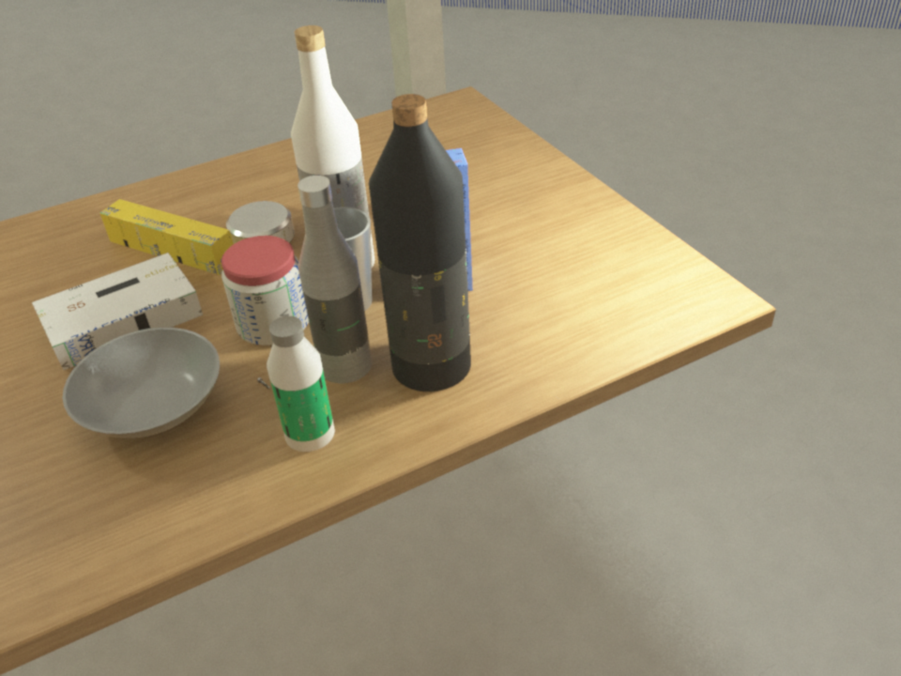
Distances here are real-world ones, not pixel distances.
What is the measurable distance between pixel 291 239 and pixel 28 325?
335 mm

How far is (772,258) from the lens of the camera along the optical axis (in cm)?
245.3

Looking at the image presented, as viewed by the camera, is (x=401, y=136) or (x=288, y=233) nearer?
(x=401, y=136)

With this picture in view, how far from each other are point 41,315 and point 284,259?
29.9 cm

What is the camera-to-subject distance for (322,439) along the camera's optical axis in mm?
873

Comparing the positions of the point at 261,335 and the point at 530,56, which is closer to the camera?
the point at 261,335

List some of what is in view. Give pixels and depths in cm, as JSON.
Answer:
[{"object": "can", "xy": [261, 222], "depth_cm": 113.5}, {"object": "box", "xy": [167, 235], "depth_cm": 110.9}]

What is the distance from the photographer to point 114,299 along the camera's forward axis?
3.349 feet

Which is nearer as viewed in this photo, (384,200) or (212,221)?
(384,200)

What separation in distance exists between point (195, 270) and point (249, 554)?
1.472 ft

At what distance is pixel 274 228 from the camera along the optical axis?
1123 mm

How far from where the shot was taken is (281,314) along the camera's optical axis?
0.972 metres

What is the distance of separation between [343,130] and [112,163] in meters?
2.375

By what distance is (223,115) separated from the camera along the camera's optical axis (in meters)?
3.300

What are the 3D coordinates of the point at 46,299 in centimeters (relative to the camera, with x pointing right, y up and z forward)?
(-47.6, 4.6, 102.7)

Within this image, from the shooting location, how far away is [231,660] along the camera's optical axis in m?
1.608

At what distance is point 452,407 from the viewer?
911mm

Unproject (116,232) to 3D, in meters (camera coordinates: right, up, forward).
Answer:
(-0.443, 0.140, 1.159)
